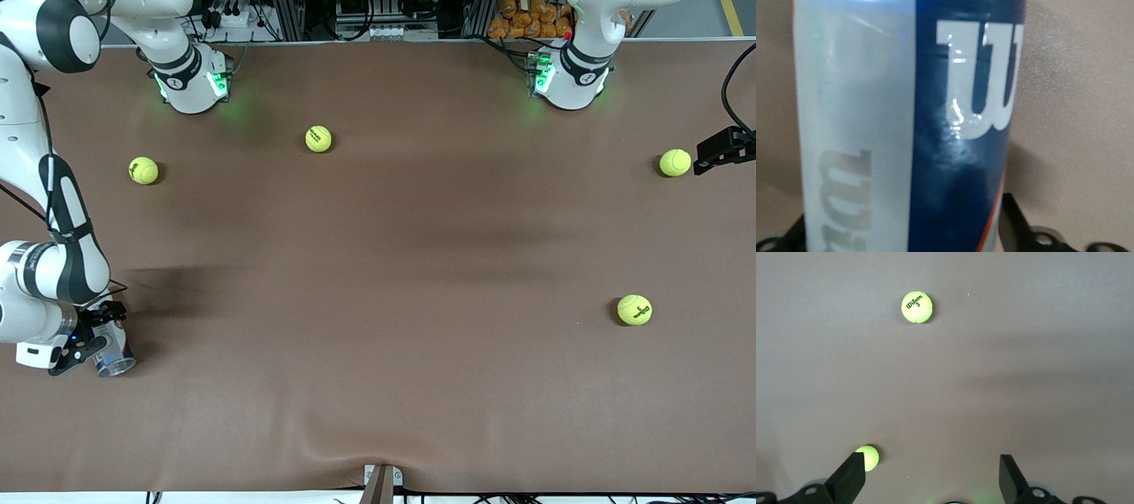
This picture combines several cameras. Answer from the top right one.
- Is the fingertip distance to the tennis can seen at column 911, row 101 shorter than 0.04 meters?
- no
